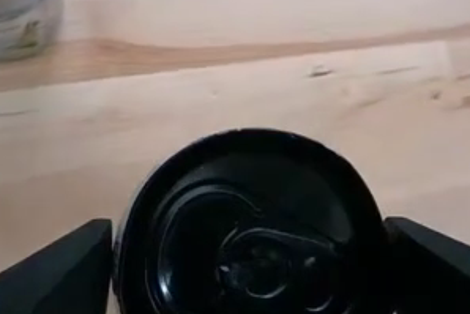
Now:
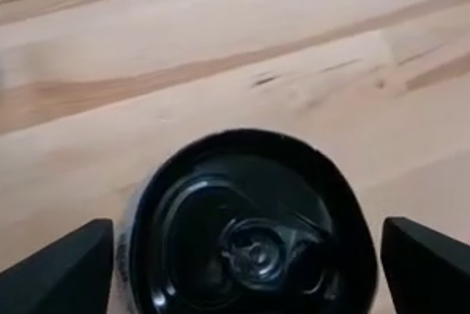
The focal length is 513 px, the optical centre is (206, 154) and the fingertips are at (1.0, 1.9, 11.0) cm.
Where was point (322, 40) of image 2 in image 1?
[385, 42]
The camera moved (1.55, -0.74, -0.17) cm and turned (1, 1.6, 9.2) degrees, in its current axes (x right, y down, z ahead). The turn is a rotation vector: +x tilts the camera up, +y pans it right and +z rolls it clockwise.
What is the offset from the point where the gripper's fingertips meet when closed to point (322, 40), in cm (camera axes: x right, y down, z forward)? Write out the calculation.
Same point in image 1: (385, 42)
Lens distortion: small
Without the rotation = (385, 42) rotated by (-1, -1.6, -9.2) degrees = (349, 27)
Shift in x = 349 - 322 = 27 px
Pixels from centre = 349 - 206 = 143 px
Depth = (focal length × move right - pixels from centre × move ahead) / shift = (513 × 1.55 - 143 × (-0.17)) / 27 = (795.15 - (-24.31)) / 27 = 819.46 / 27 = 30.4 cm
Right of the camera = (x - centre x) × depth / focal length = (322 - 206) × 30.4 / 513 = 6.9 cm
Down from the camera = (y - centre y) × depth / focal length = (40 - 154) × 30.4 / 513 = -6.8 cm
From the fingertips = (right, down, depth) - fingertips = (6.9, -6.8, 30.4) - (1.0, 1.9, 11.0) = (5.9, -8.7, 19.4) cm
Would the fingertips close on that exact spot? no
